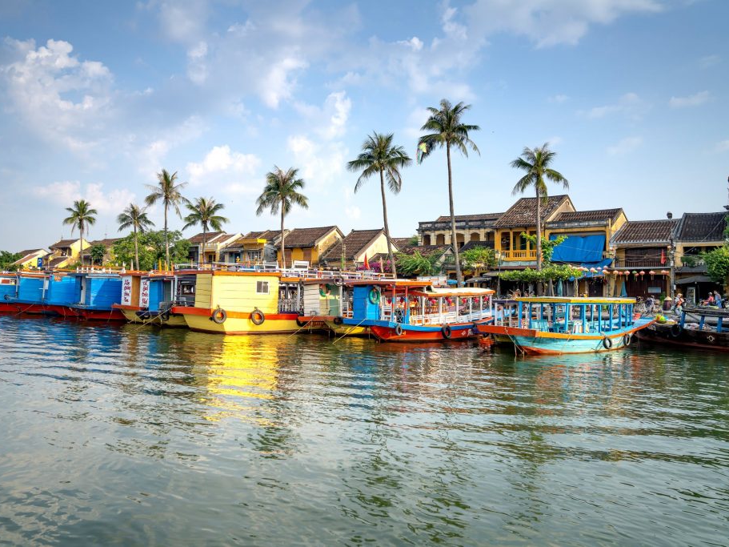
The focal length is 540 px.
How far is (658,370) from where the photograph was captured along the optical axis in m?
21.6

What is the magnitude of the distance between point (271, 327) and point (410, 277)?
1927 cm

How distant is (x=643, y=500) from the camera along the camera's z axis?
29.4 feet

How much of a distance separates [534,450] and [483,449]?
3.44ft

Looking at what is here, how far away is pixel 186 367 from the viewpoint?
66.7 feet

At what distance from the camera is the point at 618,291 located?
43.4 metres

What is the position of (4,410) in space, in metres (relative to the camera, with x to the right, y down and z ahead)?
(-9.06, 3.44, 13.41)

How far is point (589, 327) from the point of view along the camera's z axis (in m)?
27.2

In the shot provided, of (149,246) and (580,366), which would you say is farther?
(149,246)

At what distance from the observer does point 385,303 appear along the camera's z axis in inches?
1221

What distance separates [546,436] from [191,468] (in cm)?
759

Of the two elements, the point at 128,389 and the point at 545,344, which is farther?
the point at 545,344

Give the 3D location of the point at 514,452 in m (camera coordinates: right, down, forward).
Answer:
(3.03, 3.60, 11.06)

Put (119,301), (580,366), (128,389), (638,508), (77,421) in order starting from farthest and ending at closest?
(119,301)
(580,366)
(128,389)
(77,421)
(638,508)

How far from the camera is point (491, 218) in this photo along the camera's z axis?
2041 inches

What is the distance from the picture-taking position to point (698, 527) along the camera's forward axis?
8099 millimetres

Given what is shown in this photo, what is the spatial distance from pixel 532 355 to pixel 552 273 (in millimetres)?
14813

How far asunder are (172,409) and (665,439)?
38.3 ft

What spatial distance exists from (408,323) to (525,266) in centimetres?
1878

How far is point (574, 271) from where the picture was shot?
1495 inches

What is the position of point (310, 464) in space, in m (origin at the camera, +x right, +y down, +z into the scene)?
(-1.02, 3.57, 10.14)

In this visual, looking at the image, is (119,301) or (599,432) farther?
(119,301)

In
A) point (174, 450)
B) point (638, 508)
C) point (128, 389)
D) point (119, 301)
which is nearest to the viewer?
point (638, 508)
